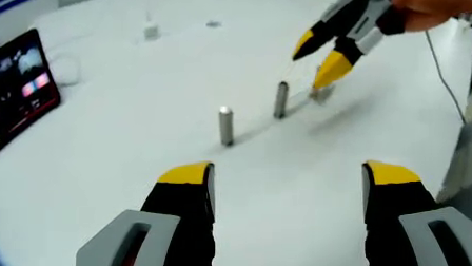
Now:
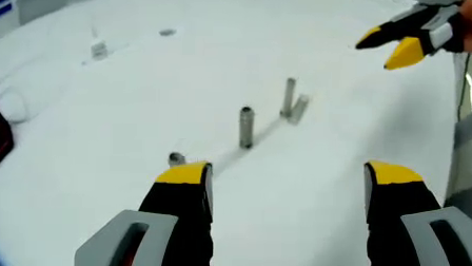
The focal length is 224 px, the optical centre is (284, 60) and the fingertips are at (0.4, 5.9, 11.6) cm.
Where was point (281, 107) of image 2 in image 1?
[310, 91]
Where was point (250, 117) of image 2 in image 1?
[285, 91]
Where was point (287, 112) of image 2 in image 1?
[314, 95]
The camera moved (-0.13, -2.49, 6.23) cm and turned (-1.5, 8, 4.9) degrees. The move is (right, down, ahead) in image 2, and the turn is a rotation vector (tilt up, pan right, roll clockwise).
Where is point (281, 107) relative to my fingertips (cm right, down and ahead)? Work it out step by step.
Match in image 1: (310, 91)
Lens distortion: small
Without the rotation = (310, 91) rotated by (1.5, -8, -4.9) degrees = (281, 84)
Shift in y = 84 - 107 = -23 px
Pixels from centre = 84 - 60 = 24 px
Depth = (focal length × move down - pixels from centre × move ahead) / shift = (224 × (-2.49) - 24 × 6.23) / (-23) = (-557.76 - 149.52) / (-23) = -707.28 / (-23) = 30.8 cm
Right of the camera = (x - centre x) × depth / focal length = (281 - 284) × 30.8 / 224 = -0.4 cm
Down from the camera = (y - centre y) × depth / focal length = (107 - 60) × 30.8 / 224 = 6.5 cm
From the fingertips = (right, down, depth) - fingertips = (-0.4, 6.5, 30.8) - (0.4, 5.9, 11.6) = (-0.8, 0.6, 19.2) cm
Between the fingers? no
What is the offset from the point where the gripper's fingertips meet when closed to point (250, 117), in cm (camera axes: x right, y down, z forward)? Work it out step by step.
Match in image 1: (285, 91)
Lens distortion: too large to triangulate
Estimated depth ≈ 22.3 cm
Right of the camera ≈ -3.6 cm
Down from the camera ≈ 5.9 cm
From the fingertips = (right, down, depth) - fingertips = (-3.6, 5.9, 22.3) - (0.4, 5.9, 11.6) = (-4.0, 0.0, 10.7) cm
Between the fingers? no
